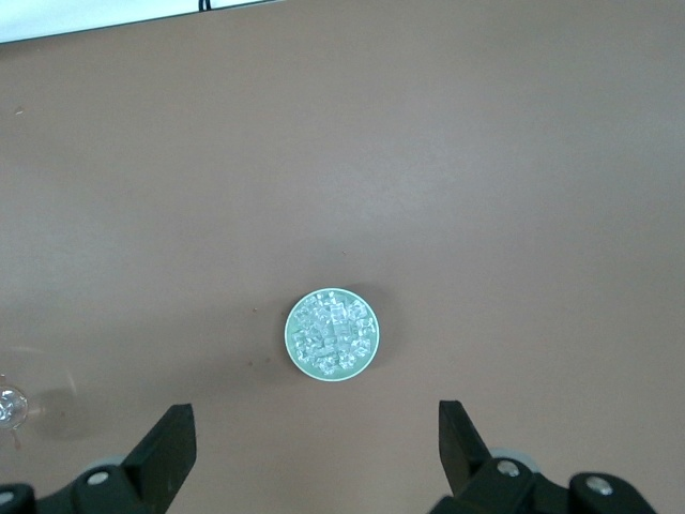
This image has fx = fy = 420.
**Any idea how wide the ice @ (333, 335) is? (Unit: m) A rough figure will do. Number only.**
0.12

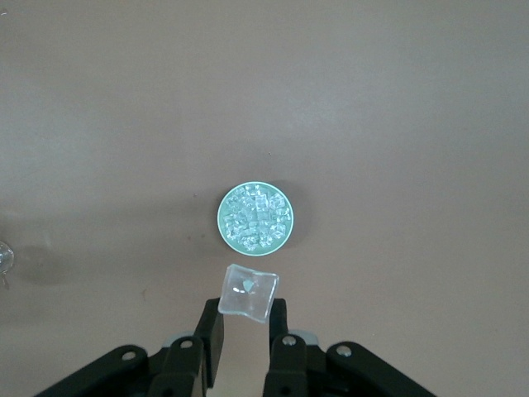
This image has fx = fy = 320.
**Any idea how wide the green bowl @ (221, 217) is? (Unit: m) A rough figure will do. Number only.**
0.14

